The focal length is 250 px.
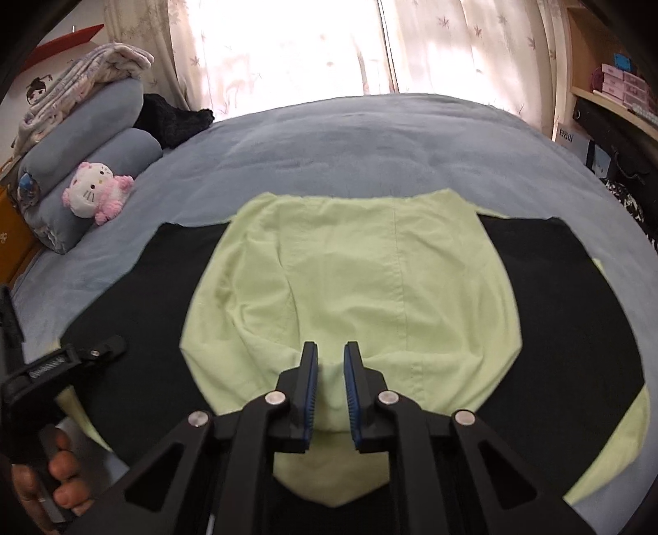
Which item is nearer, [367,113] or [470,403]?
[470,403]

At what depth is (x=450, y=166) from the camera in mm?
344

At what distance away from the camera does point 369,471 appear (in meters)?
0.099

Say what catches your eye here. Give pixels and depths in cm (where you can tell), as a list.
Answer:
- black-and-green hooded garment [353,288]: 17.8 cm
- grey-blue plush bed [370,140]: 44.0 cm
- pink-and-white plush toy [96,194]

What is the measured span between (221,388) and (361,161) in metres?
0.382

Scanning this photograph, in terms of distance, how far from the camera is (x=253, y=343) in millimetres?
148

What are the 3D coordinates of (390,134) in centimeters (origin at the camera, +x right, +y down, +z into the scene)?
(12.6, -31.1, 45.2)

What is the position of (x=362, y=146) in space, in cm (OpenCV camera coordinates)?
(6.2, -25.8, 42.4)

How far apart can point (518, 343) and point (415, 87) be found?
116.1 cm

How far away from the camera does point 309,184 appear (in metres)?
0.348

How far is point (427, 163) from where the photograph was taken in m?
0.355

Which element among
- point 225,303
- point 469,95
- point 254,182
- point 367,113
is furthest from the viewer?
point 469,95

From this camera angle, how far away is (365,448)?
0.064 m

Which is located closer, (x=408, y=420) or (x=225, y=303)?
(x=408, y=420)

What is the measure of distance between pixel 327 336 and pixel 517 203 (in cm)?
32.3

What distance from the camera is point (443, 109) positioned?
23.78 inches

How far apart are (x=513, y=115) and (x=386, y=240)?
99.3 cm

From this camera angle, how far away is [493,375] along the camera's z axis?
119 millimetres
